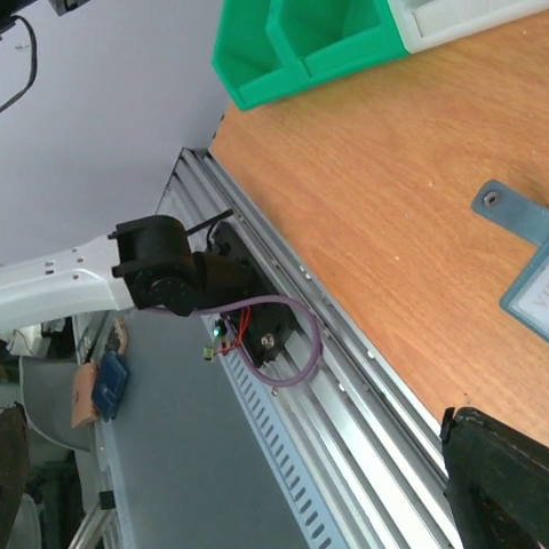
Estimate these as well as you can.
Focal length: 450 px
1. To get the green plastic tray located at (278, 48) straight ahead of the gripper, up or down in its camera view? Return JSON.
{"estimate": "up"}
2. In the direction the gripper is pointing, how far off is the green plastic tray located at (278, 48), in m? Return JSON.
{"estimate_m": 0.408}
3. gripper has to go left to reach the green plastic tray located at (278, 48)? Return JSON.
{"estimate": false}
